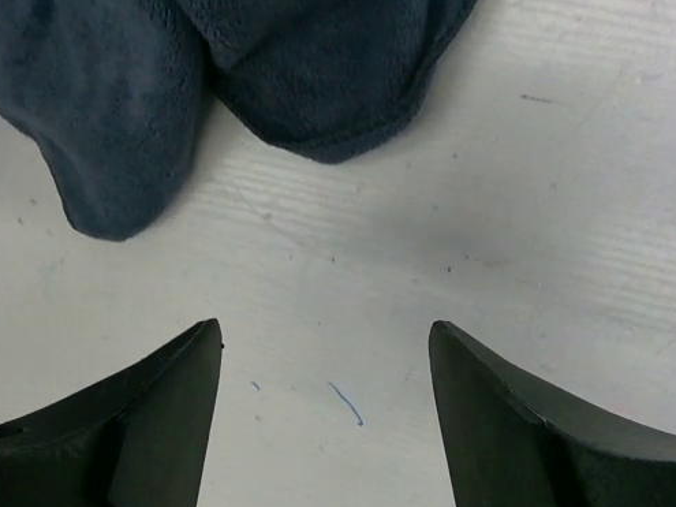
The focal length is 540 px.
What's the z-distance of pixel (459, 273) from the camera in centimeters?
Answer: 20.3cm
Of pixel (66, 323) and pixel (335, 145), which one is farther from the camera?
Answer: pixel (66, 323)
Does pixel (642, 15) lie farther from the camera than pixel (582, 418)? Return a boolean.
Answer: true
